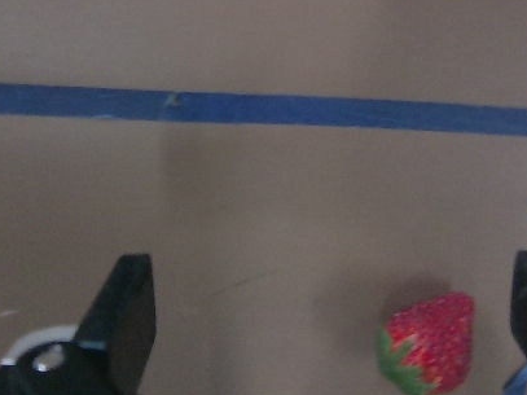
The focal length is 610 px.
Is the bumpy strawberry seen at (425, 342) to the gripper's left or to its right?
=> Right
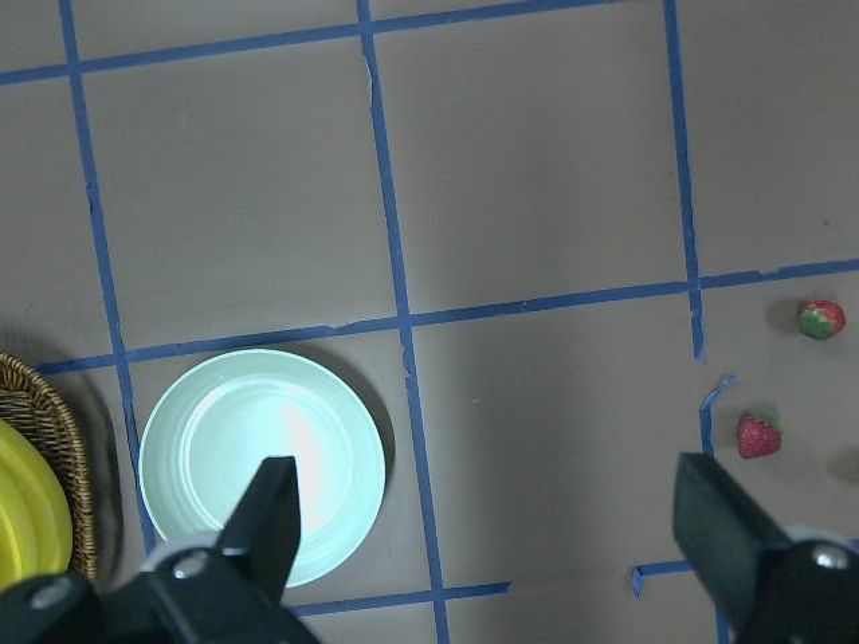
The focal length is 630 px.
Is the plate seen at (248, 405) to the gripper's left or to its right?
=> Left
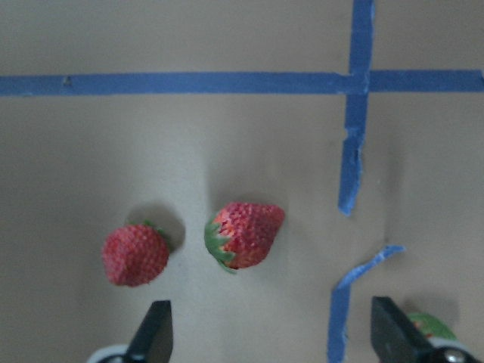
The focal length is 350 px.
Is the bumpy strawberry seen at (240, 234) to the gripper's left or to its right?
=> Left
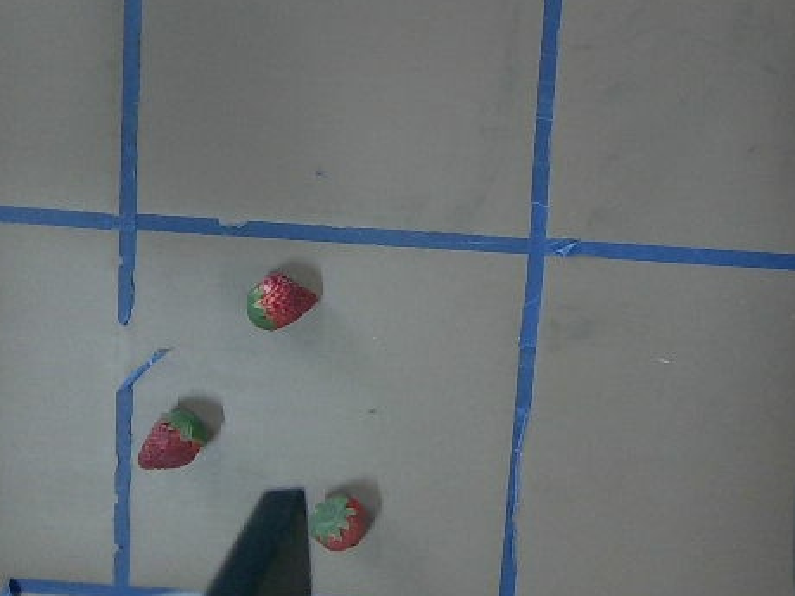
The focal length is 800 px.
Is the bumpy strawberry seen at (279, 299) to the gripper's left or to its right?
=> Left
